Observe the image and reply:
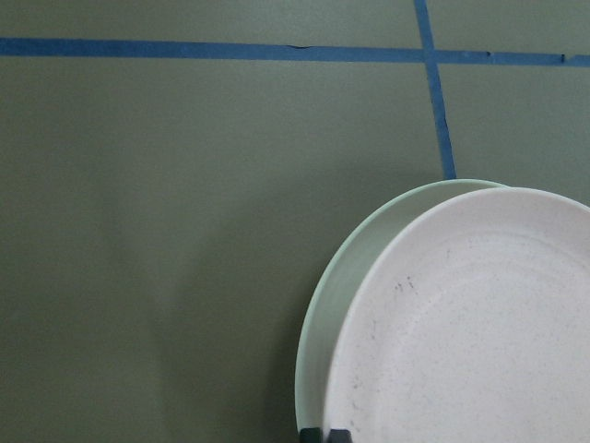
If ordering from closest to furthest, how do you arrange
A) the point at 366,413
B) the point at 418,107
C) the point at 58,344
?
the point at 366,413 < the point at 58,344 < the point at 418,107

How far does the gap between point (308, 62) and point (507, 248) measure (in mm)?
160

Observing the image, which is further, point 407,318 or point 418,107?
point 418,107

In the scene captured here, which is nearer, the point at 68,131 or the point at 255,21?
the point at 68,131

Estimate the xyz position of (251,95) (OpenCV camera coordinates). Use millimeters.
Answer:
(-26, -76, 255)

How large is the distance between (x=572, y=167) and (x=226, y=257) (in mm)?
269

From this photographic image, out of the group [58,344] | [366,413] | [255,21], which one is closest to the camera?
[366,413]

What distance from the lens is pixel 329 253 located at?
258mm

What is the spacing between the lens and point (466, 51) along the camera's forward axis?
306 millimetres

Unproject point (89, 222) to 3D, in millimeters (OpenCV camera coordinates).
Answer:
(-106, -1, 222)

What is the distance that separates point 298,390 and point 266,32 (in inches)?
8.16

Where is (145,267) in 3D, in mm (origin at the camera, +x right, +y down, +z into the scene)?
(-79, 23, 227)

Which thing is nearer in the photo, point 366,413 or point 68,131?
point 366,413

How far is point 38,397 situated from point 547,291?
0.264 metres

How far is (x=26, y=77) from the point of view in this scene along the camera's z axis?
0.724ft

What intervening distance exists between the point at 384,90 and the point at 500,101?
0.093m

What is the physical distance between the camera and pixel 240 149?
0.818 ft

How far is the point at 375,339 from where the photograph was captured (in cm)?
19.5

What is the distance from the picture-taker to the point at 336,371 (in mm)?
178

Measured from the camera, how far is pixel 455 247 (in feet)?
0.688

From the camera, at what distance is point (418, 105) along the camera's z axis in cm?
28.9

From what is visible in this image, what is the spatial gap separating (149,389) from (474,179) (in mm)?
241

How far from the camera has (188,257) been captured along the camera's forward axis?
0.767ft
